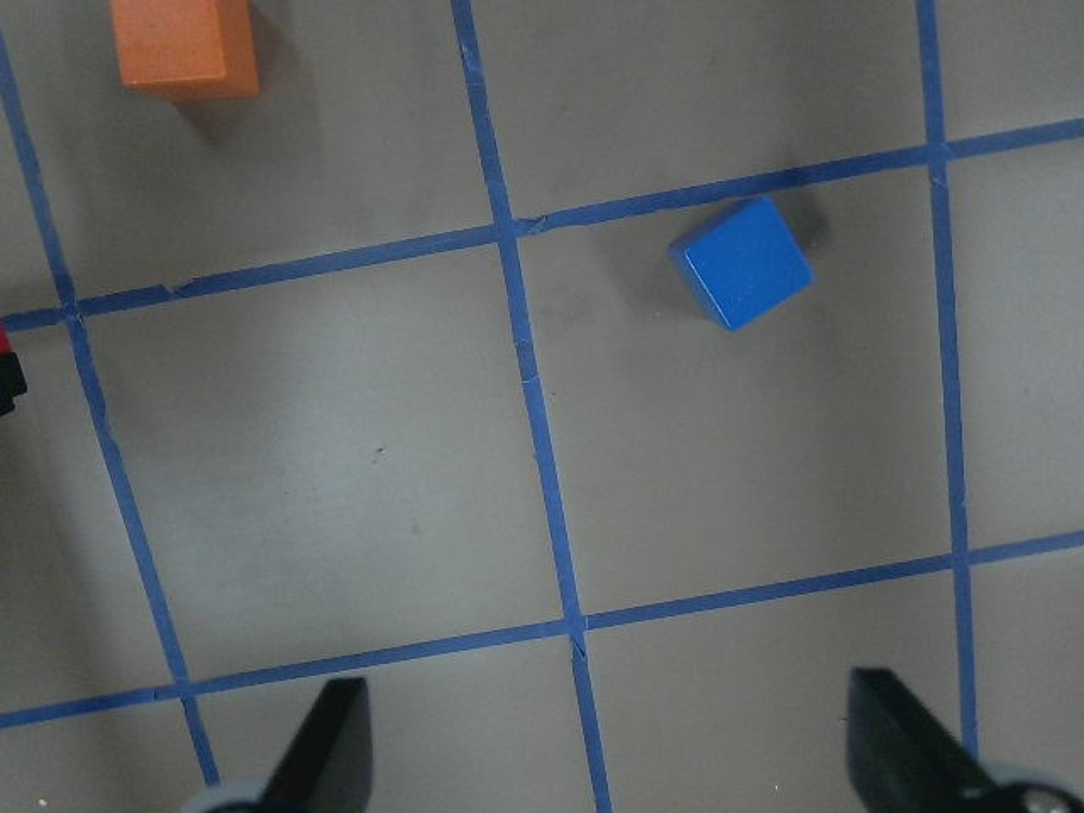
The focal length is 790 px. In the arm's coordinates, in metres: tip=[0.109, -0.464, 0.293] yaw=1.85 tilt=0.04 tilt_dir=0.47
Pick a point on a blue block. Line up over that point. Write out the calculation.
Blue block: at (742, 263)
Where the gripper would land: (562, 427)
Error right in the image ≈ 0.088 m
Error up in the image ≈ 0.090 m
Image right, in the arm's axes = (cos(yaw), sin(yaw)) = (cos(1.85), sin(1.85)) = (-0.276, 0.961)
Image up, in the arm's axes = (-sin(yaw), cos(yaw)) = (-0.961, -0.276)
Move = error right · image right + error up · image up = 0.088 · (-0.276, 0.961) + 0.090 · (-0.961, -0.276) = (-0.111, 0.060) m
Goal = tip + move = (0.109, -0.464) + (-0.111, 0.060) = (-0.002, -0.404) m
Distance to move = √((-0.111)² + 0.060²) = 0.126 m
Lined up before the move (within 0.02 m)? 0.126 ≥ 0.02, so no
